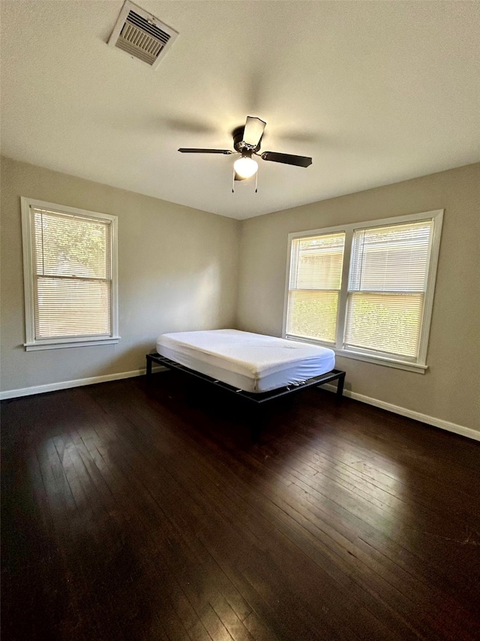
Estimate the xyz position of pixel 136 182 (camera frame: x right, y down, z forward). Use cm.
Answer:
(-138, -183, 347)

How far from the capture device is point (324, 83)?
1707 millimetres

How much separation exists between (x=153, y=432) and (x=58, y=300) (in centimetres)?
213

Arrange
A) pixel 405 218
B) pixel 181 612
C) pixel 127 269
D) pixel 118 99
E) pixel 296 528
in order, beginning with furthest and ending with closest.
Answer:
pixel 127 269 > pixel 405 218 > pixel 118 99 > pixel 296 528 > pixel 181 612

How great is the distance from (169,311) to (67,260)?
1575 millimetres

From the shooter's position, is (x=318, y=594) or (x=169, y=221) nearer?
(x=318, y=594)

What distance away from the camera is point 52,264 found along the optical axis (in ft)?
10.6

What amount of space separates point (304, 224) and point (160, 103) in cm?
265

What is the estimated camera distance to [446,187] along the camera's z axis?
9.04ft

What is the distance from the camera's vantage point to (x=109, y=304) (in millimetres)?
3766

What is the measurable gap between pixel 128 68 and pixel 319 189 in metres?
2.50

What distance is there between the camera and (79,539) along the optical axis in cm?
145

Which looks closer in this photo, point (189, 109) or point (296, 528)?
point (296, 528)

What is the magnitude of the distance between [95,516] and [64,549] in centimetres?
21

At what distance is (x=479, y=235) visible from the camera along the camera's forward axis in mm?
2576

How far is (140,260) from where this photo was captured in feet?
13.0

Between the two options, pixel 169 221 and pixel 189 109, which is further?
pixel 169 221

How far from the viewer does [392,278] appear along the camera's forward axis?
10.4ft

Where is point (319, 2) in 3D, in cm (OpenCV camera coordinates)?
(38, -152, 126)

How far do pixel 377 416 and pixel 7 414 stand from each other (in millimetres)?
4055

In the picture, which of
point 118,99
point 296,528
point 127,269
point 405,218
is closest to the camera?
point 296,528

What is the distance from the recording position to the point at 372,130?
2.17 metres

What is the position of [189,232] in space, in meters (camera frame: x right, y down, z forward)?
(-0.86, -1.50, 4.47)
